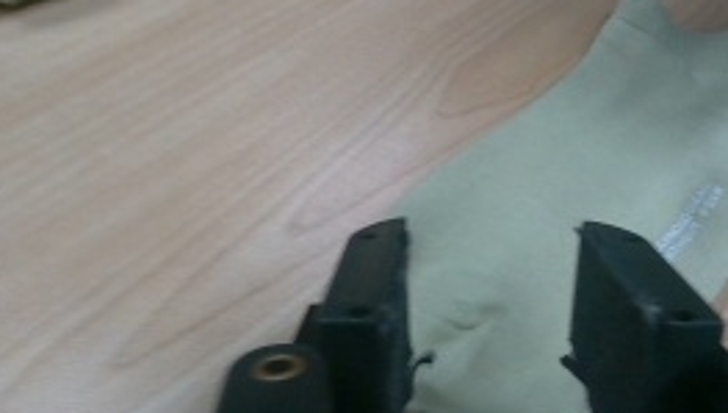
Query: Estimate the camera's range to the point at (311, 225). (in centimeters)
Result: 15.5 centimeters
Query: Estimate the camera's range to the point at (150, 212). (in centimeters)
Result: 15.5 centimeters
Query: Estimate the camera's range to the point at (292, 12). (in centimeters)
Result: 20.4 centimeters
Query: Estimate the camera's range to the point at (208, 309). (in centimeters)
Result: 14.1 centimeters
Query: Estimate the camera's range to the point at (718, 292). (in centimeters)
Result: 14.1 centimeters
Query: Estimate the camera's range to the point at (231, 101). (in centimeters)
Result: 17.9 centimeters
